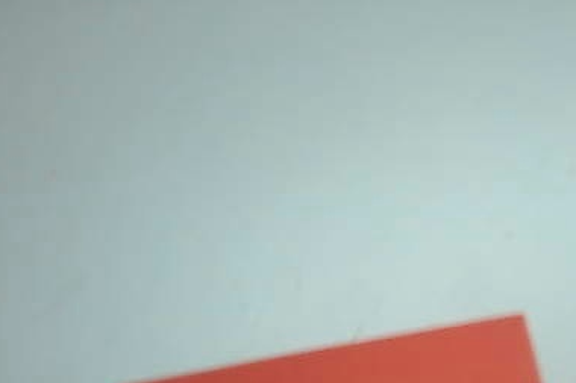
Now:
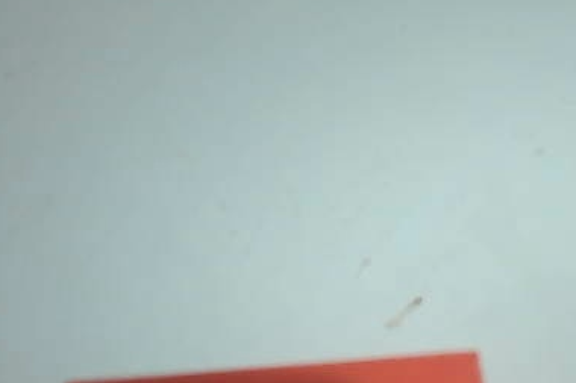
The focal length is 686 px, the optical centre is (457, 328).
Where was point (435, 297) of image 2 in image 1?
hidden
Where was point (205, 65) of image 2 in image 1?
[220, 158]
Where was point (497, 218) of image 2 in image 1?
[473, 288]
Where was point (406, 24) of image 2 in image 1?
[394, 121]
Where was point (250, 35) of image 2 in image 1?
[259, 131]
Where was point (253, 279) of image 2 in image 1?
[261, 343]
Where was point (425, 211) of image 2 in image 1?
[410, 282]
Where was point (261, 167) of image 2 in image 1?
[268, 246]
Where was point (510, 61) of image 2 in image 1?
[483, 151]
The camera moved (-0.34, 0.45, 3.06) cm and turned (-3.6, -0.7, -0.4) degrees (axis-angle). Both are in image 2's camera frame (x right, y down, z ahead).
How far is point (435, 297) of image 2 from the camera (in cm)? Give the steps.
Match in image 1: hidden, so can't triangulate
Depth ≈ 19.9 cm
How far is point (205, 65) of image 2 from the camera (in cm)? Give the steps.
Match in image 1: (220, 158)
Lens distortion: small
With the camera's turn undone = (220, 158) rotated by (3.6, 0.7, 0.4) degrees = (227, 111)
Parallax in y = 111 - 65 = 46 px
Pixels from centre = 111 - 328 = -217 px
Depth = (focal length · move down - pixels from centre · move ahead) / parallax = (686 · 0.45 - (-217) · 3.06) / 46 = (308.7 - (-664.02)) / 46 = 972.72 / 46 = 21.1 cm
